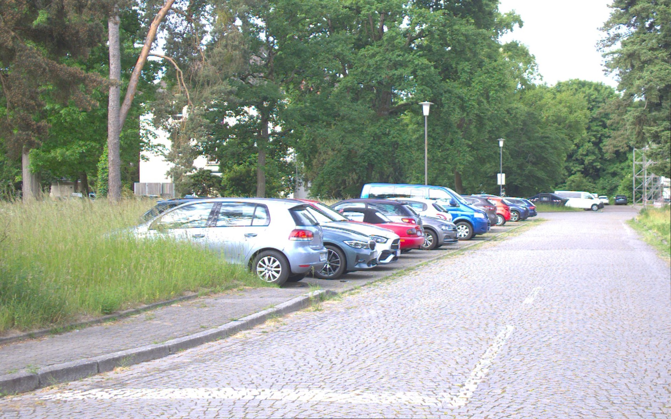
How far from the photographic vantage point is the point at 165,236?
16.8 meters

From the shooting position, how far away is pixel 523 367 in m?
10.9

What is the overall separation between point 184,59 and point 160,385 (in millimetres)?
60548

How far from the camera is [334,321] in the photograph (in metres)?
15.1

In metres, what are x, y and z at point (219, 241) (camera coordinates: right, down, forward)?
(-1.85, 0.59, 19.56)

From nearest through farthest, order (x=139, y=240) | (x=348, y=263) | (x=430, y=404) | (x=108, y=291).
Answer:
(x=430, y=404) → (x=108, y=291) → (x=139, y=240) → (x=348, y=263)

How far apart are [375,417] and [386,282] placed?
1373 centimetres

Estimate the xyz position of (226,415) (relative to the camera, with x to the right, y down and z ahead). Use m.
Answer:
(-0.75, 1.47, 8.46)

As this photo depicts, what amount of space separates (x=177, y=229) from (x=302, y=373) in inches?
305

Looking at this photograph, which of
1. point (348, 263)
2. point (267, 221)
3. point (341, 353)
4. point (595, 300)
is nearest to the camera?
point (341, 353)

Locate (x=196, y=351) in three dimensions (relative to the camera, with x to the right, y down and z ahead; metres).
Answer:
(-1.40, 1.49, 12.24)

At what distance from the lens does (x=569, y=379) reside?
10.1 m

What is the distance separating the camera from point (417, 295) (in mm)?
18788

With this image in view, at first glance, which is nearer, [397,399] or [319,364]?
[397,399]

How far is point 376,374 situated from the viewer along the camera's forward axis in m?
10.4

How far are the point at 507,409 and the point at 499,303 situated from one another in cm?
849

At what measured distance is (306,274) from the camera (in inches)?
819

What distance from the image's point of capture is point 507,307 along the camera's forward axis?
16534mm

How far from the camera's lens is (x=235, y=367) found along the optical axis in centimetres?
1111

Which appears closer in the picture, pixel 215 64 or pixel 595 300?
pixel 595 300

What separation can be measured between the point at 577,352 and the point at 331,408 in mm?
4016

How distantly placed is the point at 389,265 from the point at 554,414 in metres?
16.2

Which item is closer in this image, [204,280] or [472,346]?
[472,346]
